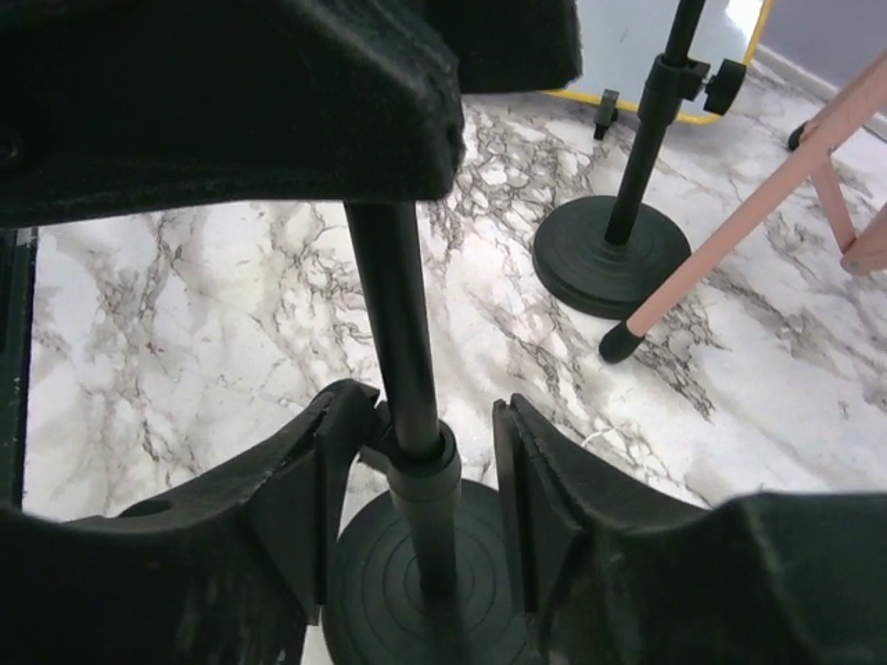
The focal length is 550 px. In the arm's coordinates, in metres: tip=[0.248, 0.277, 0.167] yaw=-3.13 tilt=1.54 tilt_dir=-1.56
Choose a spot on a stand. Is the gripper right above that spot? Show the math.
Stand: at (420, 595)
Going straight down, the gripper lands at: (426, 407)
Error right in the image ≈ -0.005 m
Error up in the image ≈ -0.016 m
Image right, in the arm's axes = (cos(yaw), sin(yaw)) = (cos(-3.13), sin(-3.13)) = (-1.000, -0.012)
Image up, in the arm's axes = (-sin(yaw), cos(yaw)) = (0.012, -1.000)
Move = error right × image right + error up × image up = -0.005 × (-1.000, -0.012) + (-0.016) × (0.012, -1.000) = (0.005, 0.016) m
Goal = tip + move = (0.248, 0.277) + (0.005, 0.016) = (0.253, 0.293) m
Distance to move = √(0.005² + 0.016²) = 0.017 m
Lined up (within 0.02 m)? 0.017 < 0.02, so yes
